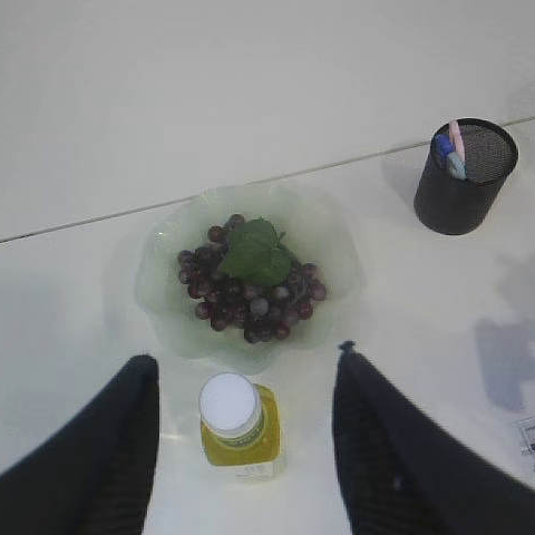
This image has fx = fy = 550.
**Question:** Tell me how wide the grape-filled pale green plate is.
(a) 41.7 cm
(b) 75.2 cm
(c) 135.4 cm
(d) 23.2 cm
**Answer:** (d)

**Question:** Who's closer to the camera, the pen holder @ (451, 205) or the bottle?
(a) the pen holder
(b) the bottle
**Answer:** (b)

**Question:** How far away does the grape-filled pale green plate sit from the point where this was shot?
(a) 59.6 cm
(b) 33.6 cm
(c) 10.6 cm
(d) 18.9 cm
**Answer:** (a)

